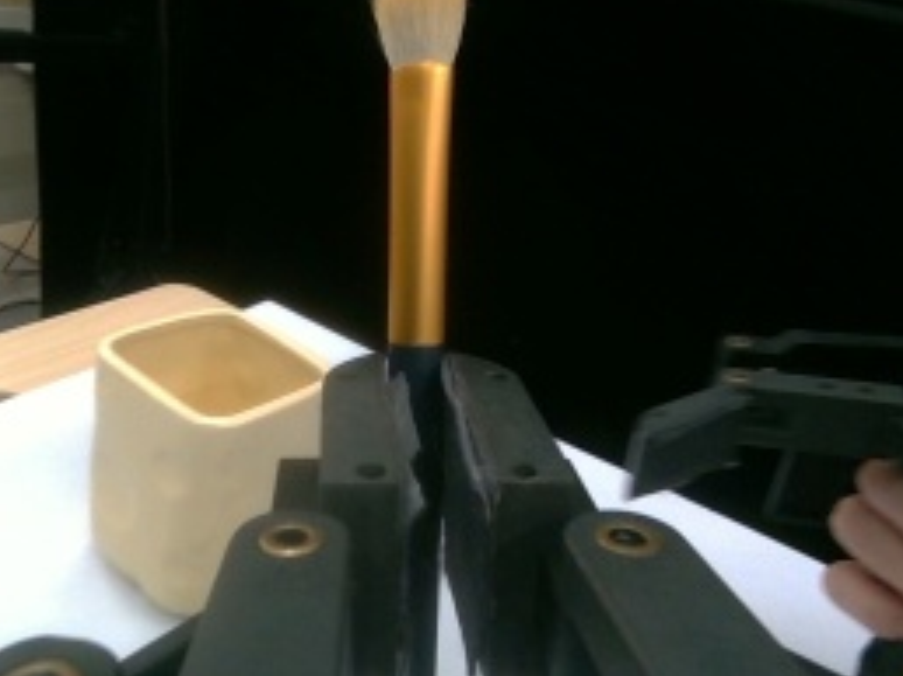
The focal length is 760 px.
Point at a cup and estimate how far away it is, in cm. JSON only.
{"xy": [204, 383], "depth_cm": 37.5}
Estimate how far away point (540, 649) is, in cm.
8.0
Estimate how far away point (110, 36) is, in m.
1.270
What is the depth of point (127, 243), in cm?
148.7
